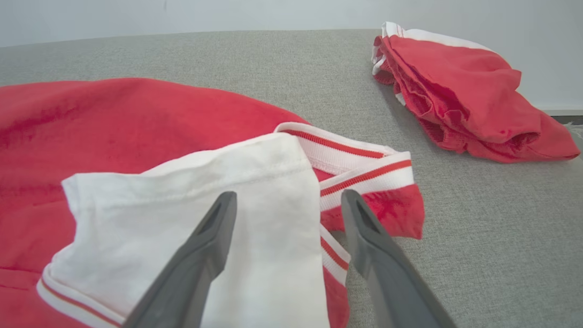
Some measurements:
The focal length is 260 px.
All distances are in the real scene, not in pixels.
(1) Please compute the straight-line distance between point <507, 157> and point <384, 54>. Reply in plain English.
Solution: distance from point <507, 157> to point <384, 54> is roughly 14.4 cm
(2) Does point <384, 54> or point <353, 198> sit farther from the camera? Reply in plain English.
Solution: Of the two, point <384, 54> and point <353, 198>, the farther is point <384, 54>.
(3) Point <15, 209> and point <89, 7>: which of them is farther from the lens? Reply in plain English.
Solution: Checking point <15, 209> against point <89, 7>, the farther from the camera turns out to be point <89, 7>.
(4) distance camera point <507, 157>
Reply in plain English.
Solution: Point <507, 157> is at a depth of 21.1 cm.
(5) Say whether point <246, 50> is located less than 27 cm from the camera that shot this. True or false?
Solution: False.
(6) Find the distance between point <23, 50> and the camera. Reply in plain English.
Solution: The distance from the camera to point <23, 50> is 35.3 cm.
